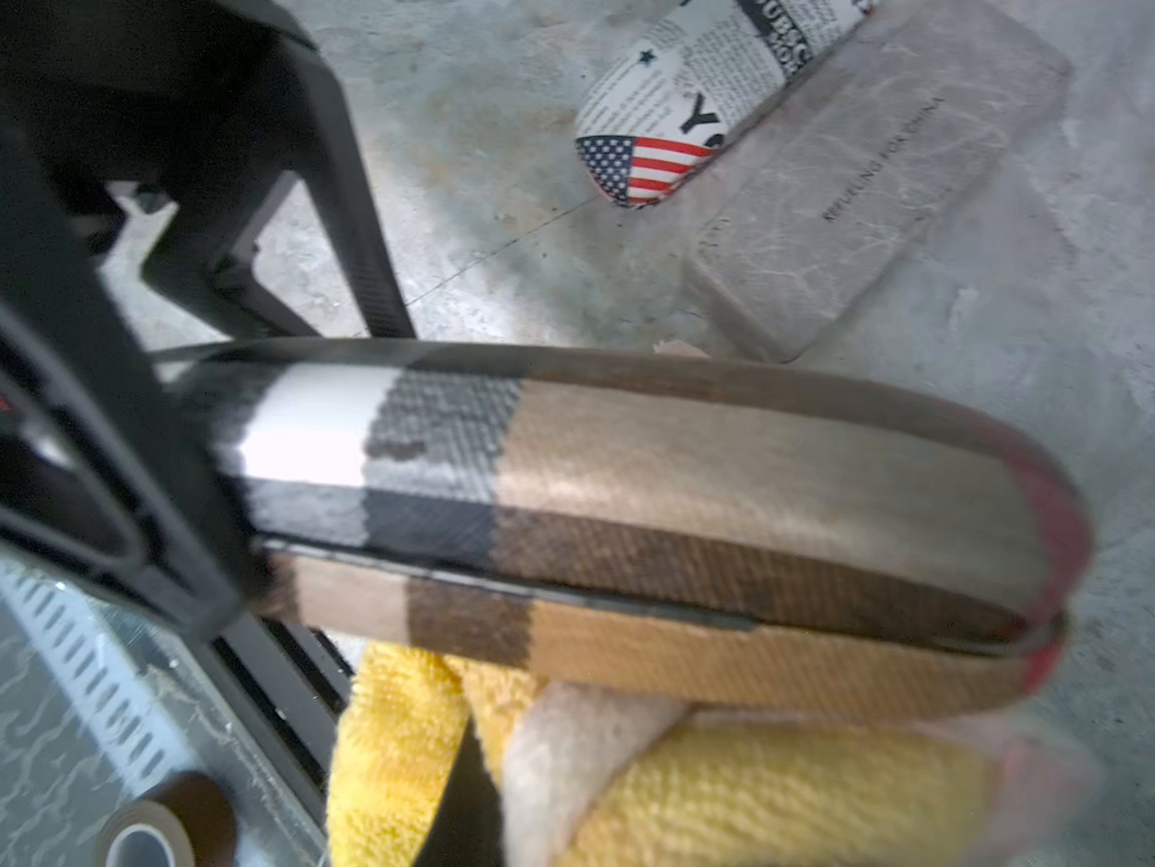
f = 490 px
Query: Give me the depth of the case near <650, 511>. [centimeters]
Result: 5.4
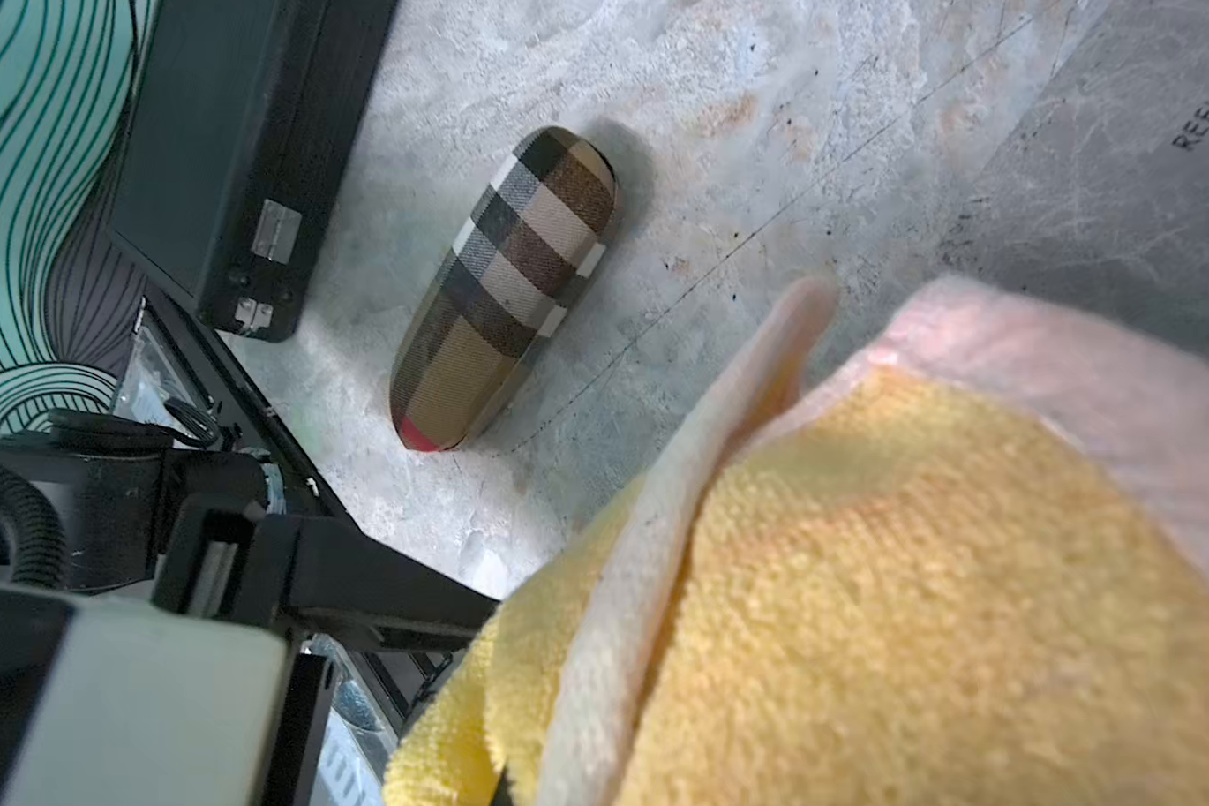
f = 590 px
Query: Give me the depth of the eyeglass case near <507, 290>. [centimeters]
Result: 26.9
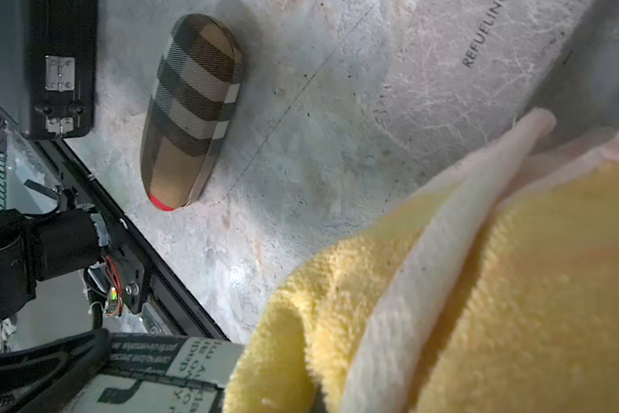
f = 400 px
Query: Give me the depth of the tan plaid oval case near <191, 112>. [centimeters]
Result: 30.0
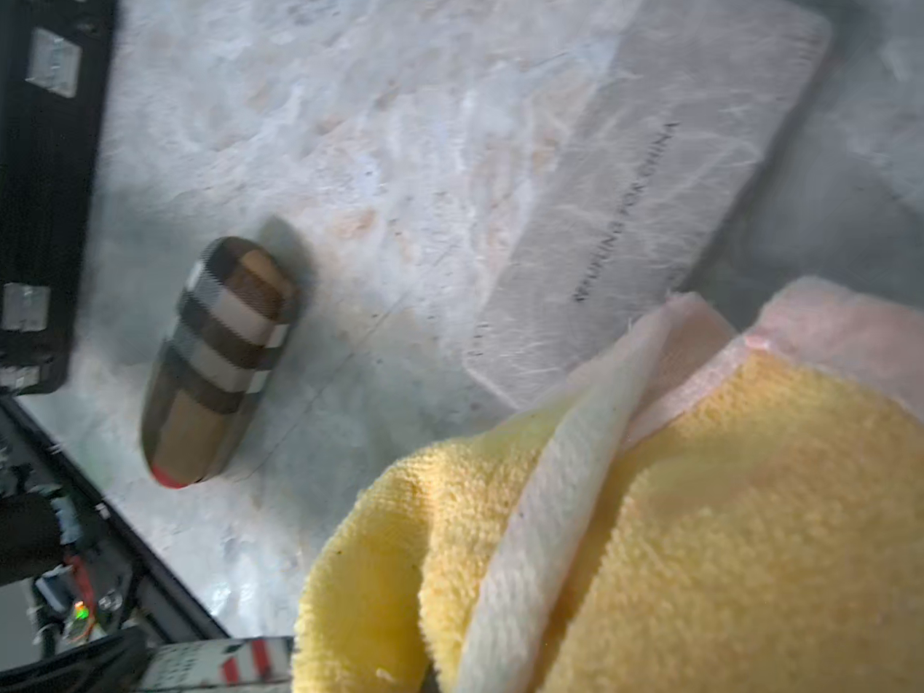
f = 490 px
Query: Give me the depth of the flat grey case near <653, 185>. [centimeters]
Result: 18.1
